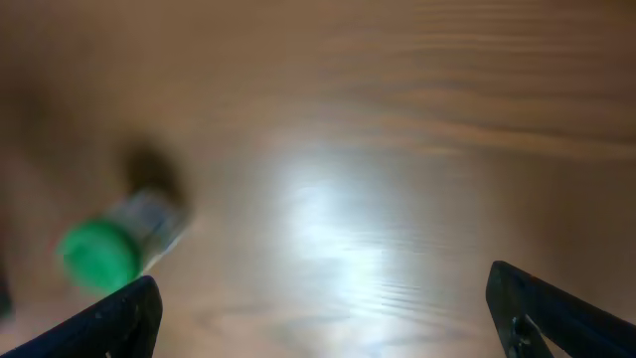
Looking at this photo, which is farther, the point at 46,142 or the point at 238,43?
the point at 46,142

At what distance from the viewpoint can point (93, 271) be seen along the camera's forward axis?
26.9 cm

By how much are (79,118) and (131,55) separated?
9.4cm

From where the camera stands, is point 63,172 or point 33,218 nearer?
point 63,172

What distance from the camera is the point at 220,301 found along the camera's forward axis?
14.53 inches

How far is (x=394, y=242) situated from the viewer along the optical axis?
298mm

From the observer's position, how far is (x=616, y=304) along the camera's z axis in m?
0.276

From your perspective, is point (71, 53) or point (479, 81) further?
point (71, 53)

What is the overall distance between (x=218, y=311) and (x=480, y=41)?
1.226 feet

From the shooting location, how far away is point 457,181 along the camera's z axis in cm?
26.8

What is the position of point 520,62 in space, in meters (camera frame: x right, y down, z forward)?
(0.147, -0.083, 0.229)

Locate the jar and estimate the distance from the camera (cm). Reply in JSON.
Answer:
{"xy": [120, 244], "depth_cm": 26.7}

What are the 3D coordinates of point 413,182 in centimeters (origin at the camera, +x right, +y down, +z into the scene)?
(8.4, 0.4, 27.5)

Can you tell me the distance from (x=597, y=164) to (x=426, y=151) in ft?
0.412

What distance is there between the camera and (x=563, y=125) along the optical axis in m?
0.238

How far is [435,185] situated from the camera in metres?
0.272

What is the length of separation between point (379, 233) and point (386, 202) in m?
0.032

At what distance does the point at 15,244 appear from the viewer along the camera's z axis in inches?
15.89
